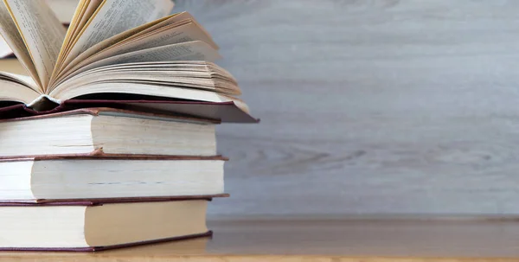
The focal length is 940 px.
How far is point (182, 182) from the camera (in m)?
0.699
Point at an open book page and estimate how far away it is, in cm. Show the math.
Pixel: (145, 92)
Edges: (54, 90), (247, 107)
Size in pixels = sqrt((247 - 54)^2 + (107 - 90)^2) = 194 px
Real size ≈ 13.5 cm
Distance = focal length * real size / size in pixels = 940 * 13.5 / 194 = 65.4 cm
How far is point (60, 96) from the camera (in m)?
0.657
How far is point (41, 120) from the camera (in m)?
0.648
